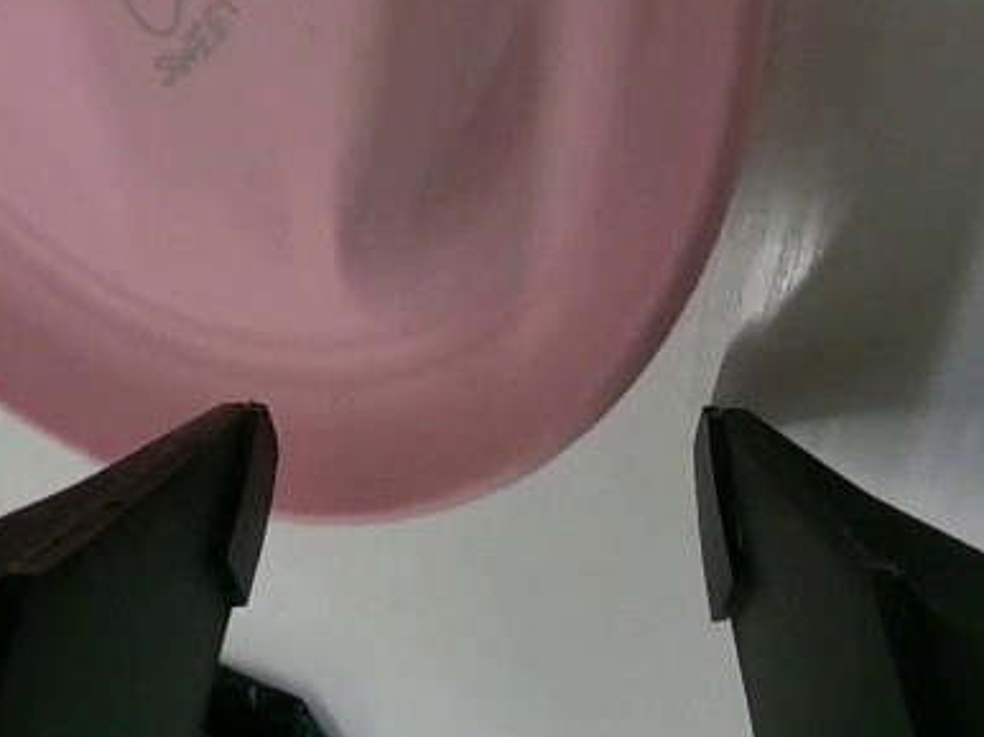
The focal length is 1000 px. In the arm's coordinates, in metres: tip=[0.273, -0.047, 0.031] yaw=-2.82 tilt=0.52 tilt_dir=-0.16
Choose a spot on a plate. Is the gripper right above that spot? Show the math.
Plate: at (279, 54)
Where the gripper would land: (480, 432)
Error right in the image ≈ -0.042 m
Error up in the image ≈ 0.045 m
Image right, in the arm's axes = (cos(yaw), sin(yaw)) = (cos(-2.82), sin(-2.82)) = (-0.949, -0.316)
Image up, in the arm's axes = (-sin(yaw), cos(yaw)) = (0.316, -0.949)
Move = error right · image right + error up · image up = -0.042 · (-0.949, -0.316) + 0.045 · (0.316, -0.949) = (0.054, -0.029) m
Goal = tip + move = (0.273, -0.047) + (0.054, -0.029) = (0.327, -0.076) m
Distance to move = √(0.054² + (-0.029)²) = 0.061 m
Lined up (within 0.02 m)? 0.061 ≥ 0.02, so no
